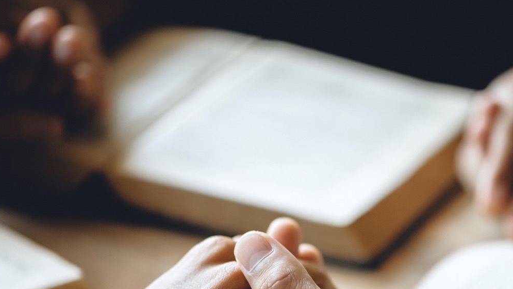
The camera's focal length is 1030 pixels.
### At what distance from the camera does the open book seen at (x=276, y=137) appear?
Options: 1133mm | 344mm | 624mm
624mm

